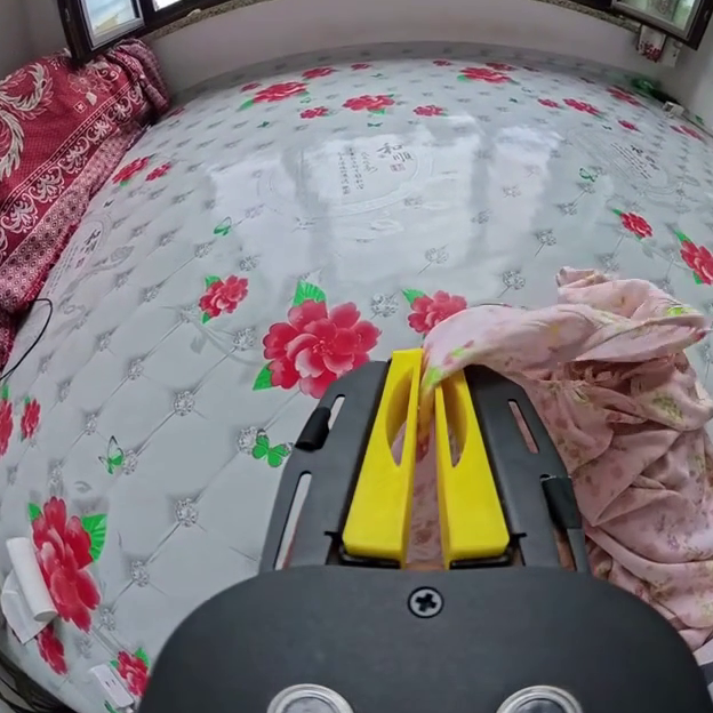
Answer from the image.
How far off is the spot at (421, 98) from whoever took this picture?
78.2 centimeters
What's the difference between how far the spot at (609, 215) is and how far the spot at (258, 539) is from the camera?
15.1 centimeters
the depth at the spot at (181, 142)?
84.8 centimeters
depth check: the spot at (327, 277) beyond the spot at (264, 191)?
No
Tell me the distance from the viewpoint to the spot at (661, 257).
41.2 centimeters
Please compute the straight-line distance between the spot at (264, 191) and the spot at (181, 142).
57.6 centimeters
